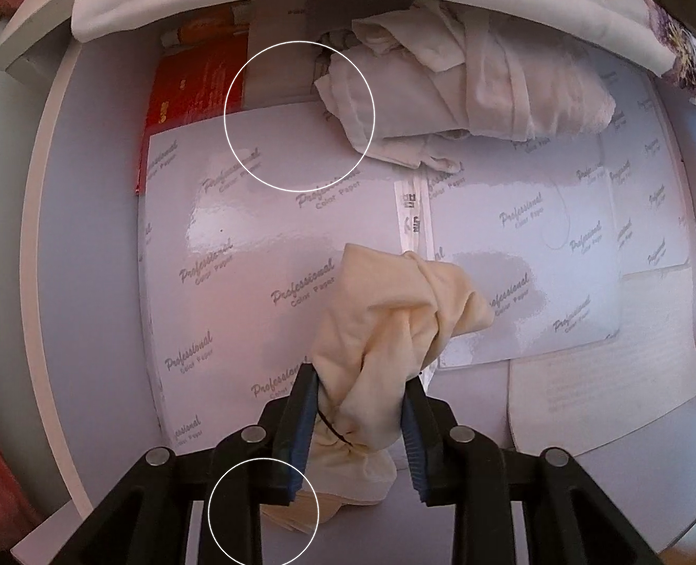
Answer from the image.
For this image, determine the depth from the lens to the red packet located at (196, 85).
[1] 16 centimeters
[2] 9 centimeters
1
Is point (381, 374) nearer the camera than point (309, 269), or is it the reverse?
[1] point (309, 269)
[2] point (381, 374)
2
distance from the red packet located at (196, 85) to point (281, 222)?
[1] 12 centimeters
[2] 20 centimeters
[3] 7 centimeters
1
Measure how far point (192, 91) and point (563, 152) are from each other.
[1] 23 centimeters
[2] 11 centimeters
1
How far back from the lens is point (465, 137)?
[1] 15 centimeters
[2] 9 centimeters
1
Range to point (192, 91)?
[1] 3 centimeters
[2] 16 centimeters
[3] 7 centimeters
2
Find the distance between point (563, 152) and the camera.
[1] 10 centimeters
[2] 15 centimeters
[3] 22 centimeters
2
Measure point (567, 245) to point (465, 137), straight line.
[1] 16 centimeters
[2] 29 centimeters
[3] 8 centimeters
3
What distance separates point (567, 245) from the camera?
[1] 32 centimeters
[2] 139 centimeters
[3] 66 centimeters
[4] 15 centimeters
4
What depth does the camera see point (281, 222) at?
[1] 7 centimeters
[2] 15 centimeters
2
